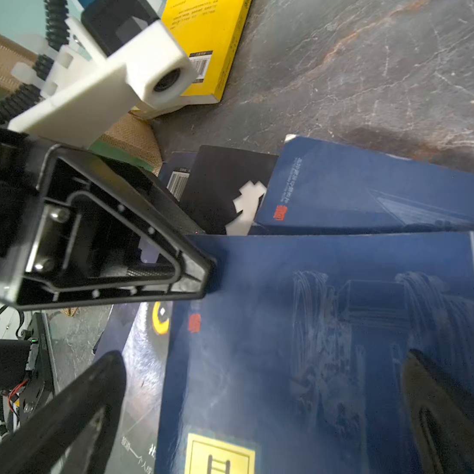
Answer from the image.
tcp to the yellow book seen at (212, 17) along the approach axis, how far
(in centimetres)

Close to 33.1 cm.

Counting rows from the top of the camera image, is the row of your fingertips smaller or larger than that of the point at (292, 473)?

The row number is smaller for the fingertips.

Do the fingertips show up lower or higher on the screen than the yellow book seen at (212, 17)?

The fingertips are lower in the image.

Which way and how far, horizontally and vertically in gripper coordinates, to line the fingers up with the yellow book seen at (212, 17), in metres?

Shift 0.064 m left and 0.123 m up.

